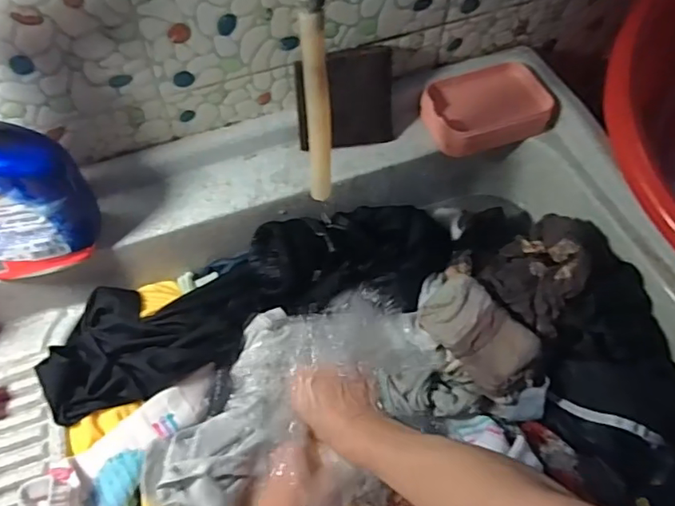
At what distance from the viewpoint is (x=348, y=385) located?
1.757 feet

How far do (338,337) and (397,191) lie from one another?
191 mm

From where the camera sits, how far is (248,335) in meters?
0.56

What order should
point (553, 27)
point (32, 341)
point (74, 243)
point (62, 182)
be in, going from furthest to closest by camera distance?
point (553, 27) > point (32, 341) > point (74, 243) > point (62, 182)

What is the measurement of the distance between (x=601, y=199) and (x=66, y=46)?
0.51 meters

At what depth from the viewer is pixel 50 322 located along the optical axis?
55.9 centimetres

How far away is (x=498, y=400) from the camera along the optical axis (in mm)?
525

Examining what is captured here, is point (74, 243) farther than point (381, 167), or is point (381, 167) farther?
point (381, 167)

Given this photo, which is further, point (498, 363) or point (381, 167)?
point (381, 167)

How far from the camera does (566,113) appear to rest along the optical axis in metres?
0.59

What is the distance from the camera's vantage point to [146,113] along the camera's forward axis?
520 mm

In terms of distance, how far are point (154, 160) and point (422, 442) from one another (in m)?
0.38

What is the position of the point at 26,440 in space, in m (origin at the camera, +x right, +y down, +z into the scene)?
(-0.289, 0.175, 0.485)

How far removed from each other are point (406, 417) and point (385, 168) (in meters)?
0.26

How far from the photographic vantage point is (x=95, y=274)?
540 mm

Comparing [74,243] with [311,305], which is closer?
[74,243]

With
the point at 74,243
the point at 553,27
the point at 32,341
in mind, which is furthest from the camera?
the point at 553,27

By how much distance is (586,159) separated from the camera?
569 millimetres

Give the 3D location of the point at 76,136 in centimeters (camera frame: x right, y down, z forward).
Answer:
(-25.4, -11.4, 50.9)

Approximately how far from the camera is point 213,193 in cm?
56.0

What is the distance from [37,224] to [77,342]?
0.15 metres

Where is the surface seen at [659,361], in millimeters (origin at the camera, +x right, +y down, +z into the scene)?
(294, 99, 518)

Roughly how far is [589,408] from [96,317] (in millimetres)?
478
